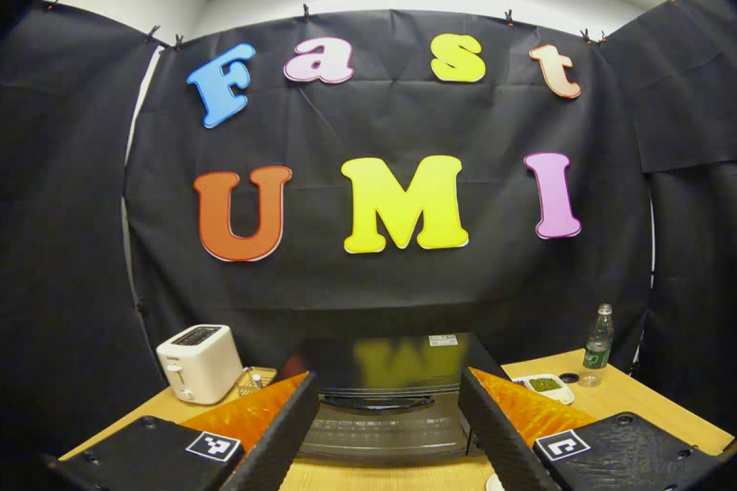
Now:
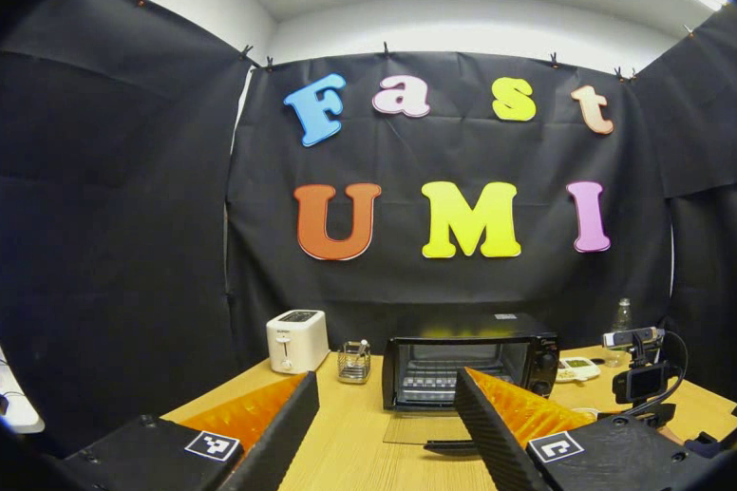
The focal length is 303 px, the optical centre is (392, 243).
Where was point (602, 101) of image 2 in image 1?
[567, 62]
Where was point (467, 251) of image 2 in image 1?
[400, 242]
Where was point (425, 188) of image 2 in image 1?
[346, 167]
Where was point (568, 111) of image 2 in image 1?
[526, 72]
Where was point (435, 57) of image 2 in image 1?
[364, 16]
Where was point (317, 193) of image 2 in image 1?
[219, 182]
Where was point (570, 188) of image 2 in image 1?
[529, 161]
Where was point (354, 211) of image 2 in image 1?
[261, 200]
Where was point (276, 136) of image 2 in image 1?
[178, 120]
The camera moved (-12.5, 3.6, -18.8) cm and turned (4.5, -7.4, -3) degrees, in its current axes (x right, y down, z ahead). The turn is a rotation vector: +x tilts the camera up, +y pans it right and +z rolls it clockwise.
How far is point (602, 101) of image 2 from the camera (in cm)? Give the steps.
In image 1: (567, 62)
Lens distortion: too large to triangulate
Depth ≈ 94.6 cm
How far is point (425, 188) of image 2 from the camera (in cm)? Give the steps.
In image 1: (346, 167)
Lens distortion: too large to triangulate
Depth ≈ 99.8 cm
